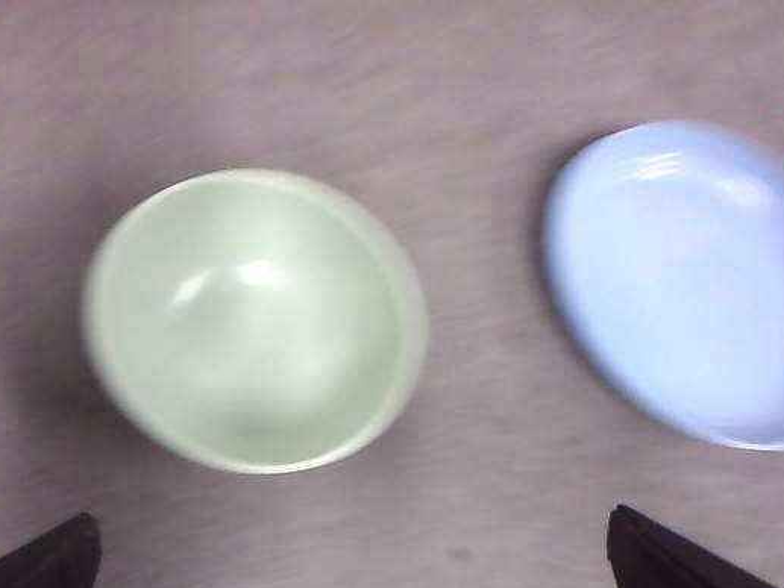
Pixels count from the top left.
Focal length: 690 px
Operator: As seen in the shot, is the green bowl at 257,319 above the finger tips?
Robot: yes
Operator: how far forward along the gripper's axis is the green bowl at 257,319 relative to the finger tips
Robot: 23.2 cm
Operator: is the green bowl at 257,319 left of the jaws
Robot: yes
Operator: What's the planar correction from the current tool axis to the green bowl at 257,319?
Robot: left by 5.2 cm, down by 3.0 cm
